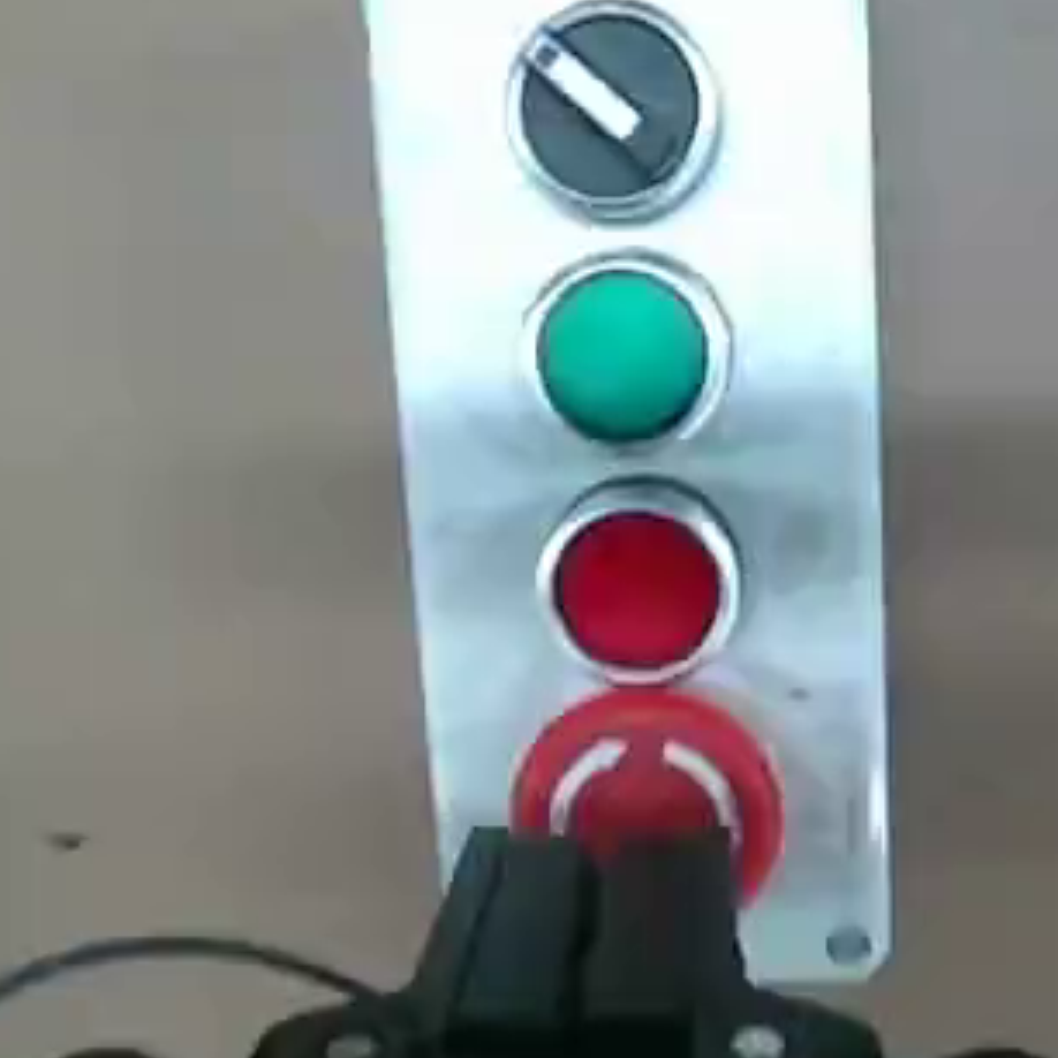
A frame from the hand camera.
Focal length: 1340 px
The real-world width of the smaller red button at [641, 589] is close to 24 millimetres.
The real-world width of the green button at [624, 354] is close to 23 millimetres.
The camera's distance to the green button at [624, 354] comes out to 185 millimetres.
